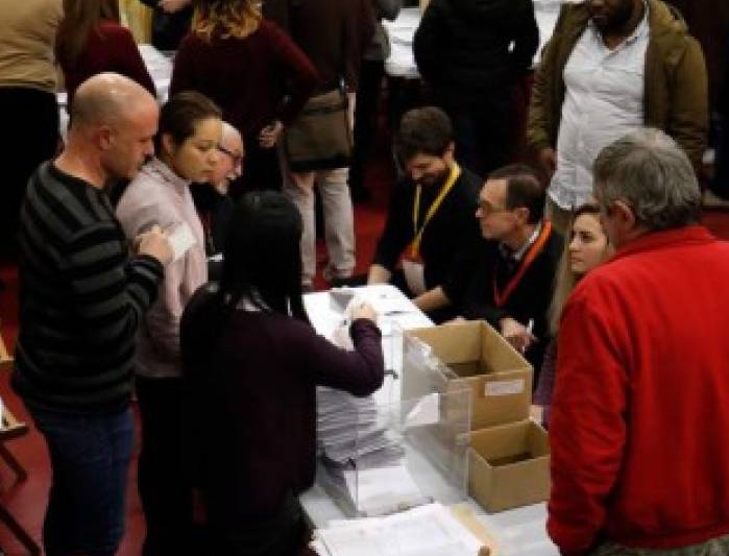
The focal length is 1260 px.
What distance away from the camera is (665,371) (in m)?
2.43

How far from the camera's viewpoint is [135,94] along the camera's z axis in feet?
10.0

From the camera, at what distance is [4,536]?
4.12 meters

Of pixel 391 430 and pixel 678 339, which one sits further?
pixel 391 430

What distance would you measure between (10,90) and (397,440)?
9.49 feet

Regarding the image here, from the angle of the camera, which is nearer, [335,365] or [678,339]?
[678,339]

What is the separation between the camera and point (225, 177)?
13.4 ft

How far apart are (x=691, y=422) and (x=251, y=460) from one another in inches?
39.7

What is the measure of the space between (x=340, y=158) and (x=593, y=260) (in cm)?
212

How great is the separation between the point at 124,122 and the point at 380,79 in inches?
147

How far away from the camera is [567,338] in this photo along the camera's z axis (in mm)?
2468

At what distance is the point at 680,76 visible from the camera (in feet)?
13.9

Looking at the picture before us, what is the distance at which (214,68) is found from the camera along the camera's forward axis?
4.70 m

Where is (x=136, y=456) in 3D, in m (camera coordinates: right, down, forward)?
(-0.83, 0.65, 4.60)

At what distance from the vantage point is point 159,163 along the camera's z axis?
348 cm

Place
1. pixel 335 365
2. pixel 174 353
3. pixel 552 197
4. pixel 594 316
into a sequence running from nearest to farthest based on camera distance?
pixel 594 316 < pixel 335 365 < pixel 174 353 < pixel 552 197

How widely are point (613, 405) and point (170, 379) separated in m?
1.50

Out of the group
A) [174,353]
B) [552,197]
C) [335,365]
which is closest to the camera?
[335,365]

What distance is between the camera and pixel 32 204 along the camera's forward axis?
304 centimetres

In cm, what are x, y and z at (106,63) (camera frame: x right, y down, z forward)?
(-99, -82, 475)

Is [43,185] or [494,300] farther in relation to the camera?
[494,300]

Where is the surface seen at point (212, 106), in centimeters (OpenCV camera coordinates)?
(-43, -49, 356)

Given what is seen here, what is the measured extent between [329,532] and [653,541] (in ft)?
2.44
